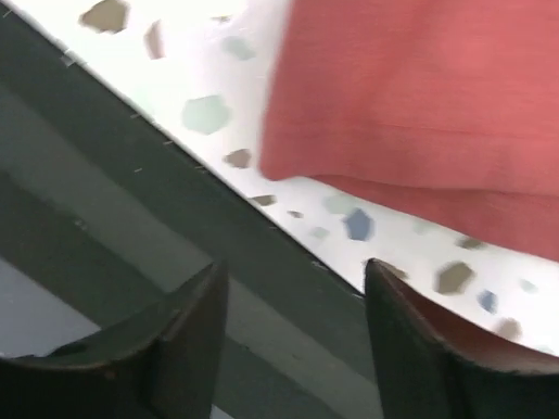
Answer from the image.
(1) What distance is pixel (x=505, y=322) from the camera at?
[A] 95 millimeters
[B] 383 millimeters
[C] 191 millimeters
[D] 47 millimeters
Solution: C
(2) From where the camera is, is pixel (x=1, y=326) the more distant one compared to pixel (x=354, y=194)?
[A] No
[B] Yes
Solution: B
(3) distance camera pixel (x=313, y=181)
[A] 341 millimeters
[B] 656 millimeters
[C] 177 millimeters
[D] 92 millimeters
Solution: C
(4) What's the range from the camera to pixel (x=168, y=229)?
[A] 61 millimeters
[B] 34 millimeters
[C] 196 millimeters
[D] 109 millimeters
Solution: C
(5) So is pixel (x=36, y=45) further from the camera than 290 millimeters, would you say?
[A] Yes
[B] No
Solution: B
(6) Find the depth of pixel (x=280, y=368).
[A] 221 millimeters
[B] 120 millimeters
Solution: A
